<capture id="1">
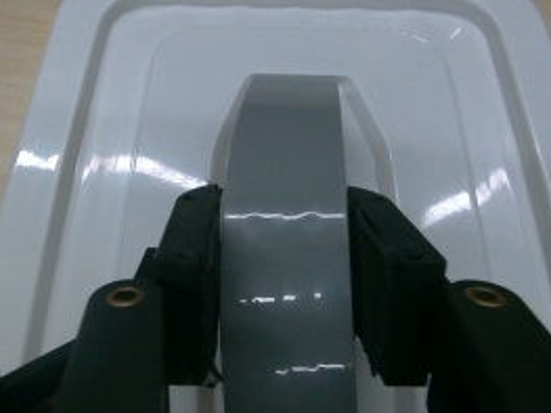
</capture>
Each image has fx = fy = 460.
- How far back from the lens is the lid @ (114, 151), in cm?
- In camera coordinates, the lid @ (114, 151) has a depth of 14.4cm.
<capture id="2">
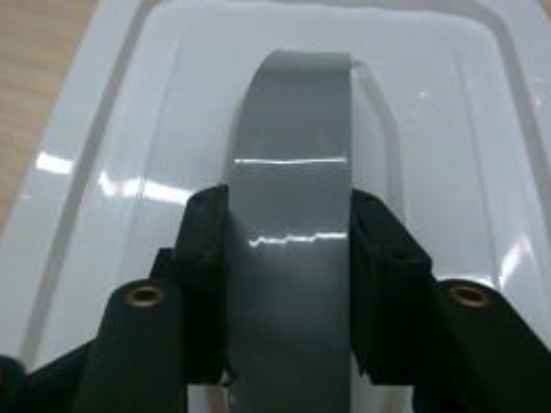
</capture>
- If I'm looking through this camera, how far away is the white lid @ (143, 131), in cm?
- As far as I can tell, the white lid @ (143, 131) is 17.4cm from the camera.
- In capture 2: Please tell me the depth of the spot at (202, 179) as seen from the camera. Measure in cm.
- The distance from the camera to the spot at (202, 179) is 16.6cm.
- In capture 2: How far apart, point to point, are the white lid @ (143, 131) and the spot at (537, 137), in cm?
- Measured point to point, the white lid @ (143, 131) and the spot at (537, 137) are 14.9cm apart.
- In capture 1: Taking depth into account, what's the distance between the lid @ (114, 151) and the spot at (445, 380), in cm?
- The distance separating the lid @ (114, 151) and the spot at (445, 380) is roughly 11.6cm.
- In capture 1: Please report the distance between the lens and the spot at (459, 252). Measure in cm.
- The image puts the spot at (459, 252) at a depth of 13.8cm.
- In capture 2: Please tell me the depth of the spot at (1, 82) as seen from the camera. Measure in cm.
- The depth of the spot at (1, 82) is 18.1cm.
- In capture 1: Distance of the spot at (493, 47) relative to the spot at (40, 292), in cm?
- The distance separating the spot at (40, 292) and the spot at (493, 47) is roughly 16.6cm.
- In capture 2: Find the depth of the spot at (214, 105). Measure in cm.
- The camera sees the spot at (214, 105) at a depth of 18.1cm.
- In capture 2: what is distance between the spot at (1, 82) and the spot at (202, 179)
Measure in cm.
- The segment joining the spot at (1, 82) and the spot at (202, 179) has a length of 9.9cm.
